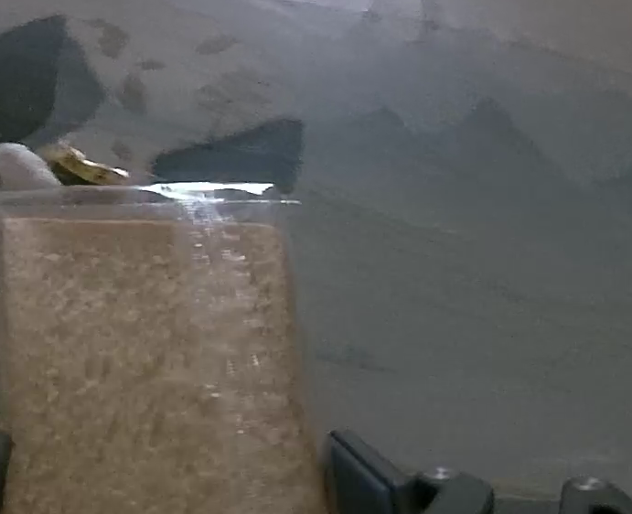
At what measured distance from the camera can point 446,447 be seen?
26.0cm

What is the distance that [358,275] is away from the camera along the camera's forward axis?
0.997 feet

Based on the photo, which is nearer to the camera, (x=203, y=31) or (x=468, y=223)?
(x=468, y=223)

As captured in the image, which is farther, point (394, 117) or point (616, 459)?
point (394, 117)

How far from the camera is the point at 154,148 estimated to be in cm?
34.1

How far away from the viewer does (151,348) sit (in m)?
0.13

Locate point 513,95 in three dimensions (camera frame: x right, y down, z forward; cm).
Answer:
(11.7, -9.3, 38.3)

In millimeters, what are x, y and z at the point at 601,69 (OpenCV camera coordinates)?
(188, -120, 407)

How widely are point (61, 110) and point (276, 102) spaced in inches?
4.65

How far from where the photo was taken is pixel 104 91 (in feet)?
1.20

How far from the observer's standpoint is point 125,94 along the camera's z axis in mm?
365

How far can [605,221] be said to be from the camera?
332mm

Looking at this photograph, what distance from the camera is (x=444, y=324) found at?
292 millimetres

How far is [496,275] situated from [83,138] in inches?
8.55

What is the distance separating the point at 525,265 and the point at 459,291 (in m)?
0.04

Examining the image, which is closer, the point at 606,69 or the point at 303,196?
the point at 303,196

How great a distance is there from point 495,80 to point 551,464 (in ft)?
0.74
